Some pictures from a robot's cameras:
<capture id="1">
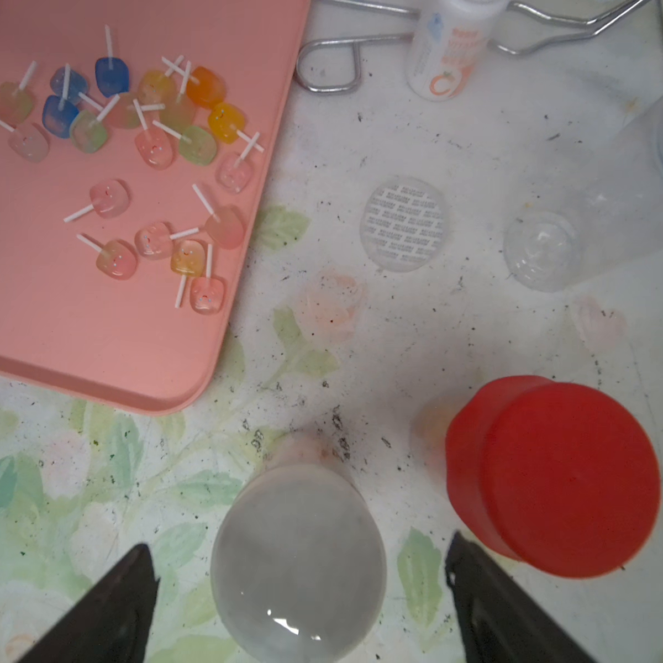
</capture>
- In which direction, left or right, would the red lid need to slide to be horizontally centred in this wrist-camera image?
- Left
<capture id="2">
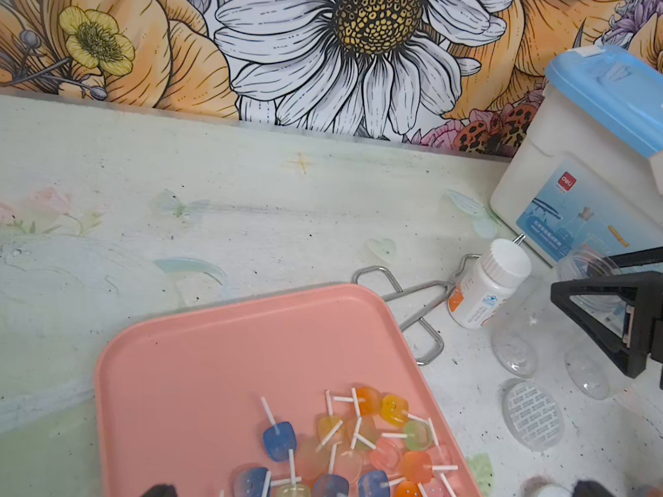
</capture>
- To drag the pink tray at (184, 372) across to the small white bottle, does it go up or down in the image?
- Up
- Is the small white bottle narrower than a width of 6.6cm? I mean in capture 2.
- Yes
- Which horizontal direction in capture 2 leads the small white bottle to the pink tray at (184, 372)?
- Left
